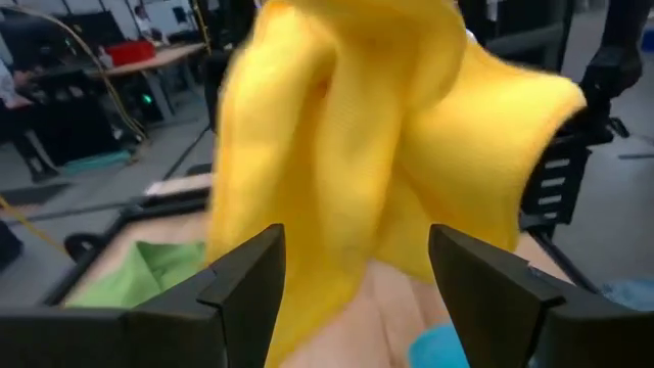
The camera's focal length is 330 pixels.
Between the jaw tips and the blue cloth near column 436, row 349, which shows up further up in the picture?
the jaw tips

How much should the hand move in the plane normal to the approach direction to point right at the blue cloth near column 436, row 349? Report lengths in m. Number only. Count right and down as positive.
(0.091, 0.195)

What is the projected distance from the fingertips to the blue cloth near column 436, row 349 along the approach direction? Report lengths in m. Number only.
0.145

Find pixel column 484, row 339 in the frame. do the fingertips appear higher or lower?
higher

